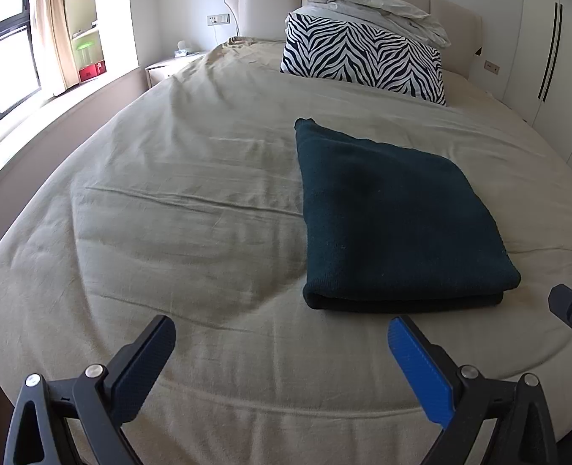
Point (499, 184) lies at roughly 15.0 inches from the camera.
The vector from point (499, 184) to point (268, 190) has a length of 18.0 inches.
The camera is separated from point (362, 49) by 27.6 inches.
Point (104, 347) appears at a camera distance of 6.8 inches.
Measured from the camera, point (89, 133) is 41.5 inches away.
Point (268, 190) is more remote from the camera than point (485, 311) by 4.3 inches.
